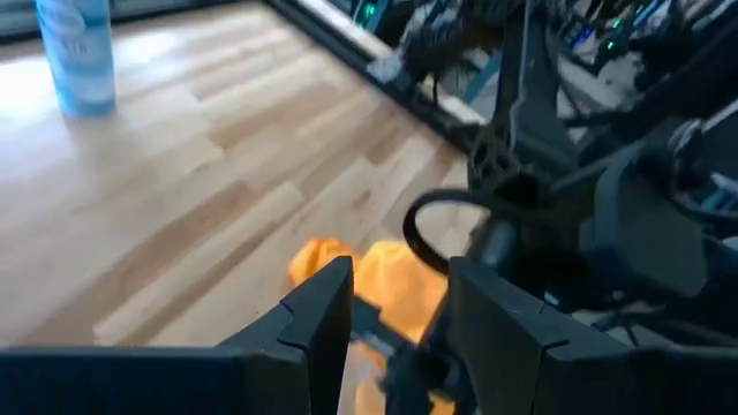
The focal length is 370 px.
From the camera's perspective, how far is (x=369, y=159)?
2.063 feet

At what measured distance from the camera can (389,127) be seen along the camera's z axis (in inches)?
27.93

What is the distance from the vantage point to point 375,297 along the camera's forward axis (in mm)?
430

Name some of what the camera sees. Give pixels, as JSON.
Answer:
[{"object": "small clear water bottle", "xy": [76, 52]}]

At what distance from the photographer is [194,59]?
0.594 metres

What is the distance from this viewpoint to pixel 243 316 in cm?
39.3

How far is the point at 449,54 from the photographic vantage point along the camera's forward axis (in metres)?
0.623

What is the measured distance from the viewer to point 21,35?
0.479m

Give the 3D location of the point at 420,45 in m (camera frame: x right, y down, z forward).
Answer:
(0.089, -0.302, 0.680)

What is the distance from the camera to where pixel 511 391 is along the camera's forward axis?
0.229 ft

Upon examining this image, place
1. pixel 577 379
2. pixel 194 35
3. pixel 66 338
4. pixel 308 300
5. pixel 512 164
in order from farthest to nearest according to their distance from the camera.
1. pixel 194 35
2. pixel 66 338
3. pixel 512 164
4. pixel 308 300
5. pixel 577 379

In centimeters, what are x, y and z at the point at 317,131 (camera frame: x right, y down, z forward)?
(-8.9, -13.0, 61.4)

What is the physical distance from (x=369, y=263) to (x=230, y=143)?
0.261 meters

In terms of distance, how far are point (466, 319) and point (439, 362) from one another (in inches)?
5.43

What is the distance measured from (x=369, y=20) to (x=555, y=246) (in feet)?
6.934

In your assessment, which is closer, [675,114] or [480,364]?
[480,364]

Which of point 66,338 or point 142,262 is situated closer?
point 66,338

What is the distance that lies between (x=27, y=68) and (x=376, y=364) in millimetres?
552
